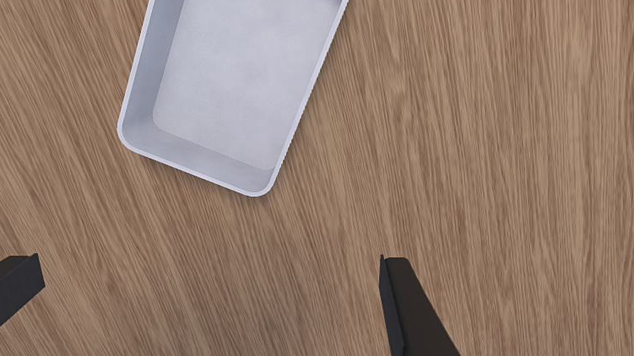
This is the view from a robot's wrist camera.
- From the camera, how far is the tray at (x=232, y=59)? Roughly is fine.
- 12 inches
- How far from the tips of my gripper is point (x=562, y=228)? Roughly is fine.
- 13 inches
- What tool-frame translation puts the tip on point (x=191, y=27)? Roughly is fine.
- left by 3 inches, up by 3 inches, forward by 8 inches
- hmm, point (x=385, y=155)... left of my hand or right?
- right
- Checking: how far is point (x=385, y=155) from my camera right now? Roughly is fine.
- 13 inches
